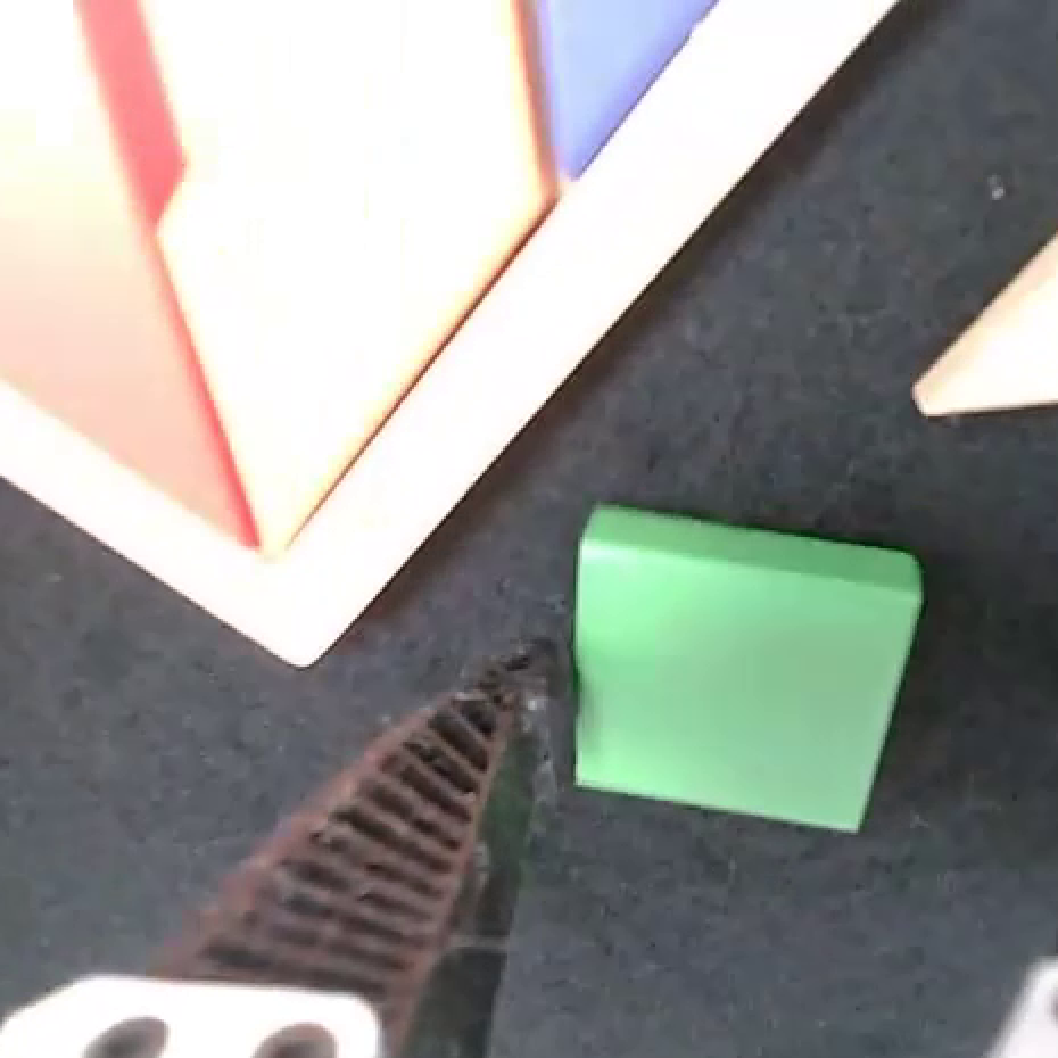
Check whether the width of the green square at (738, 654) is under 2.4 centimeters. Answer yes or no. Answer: No.
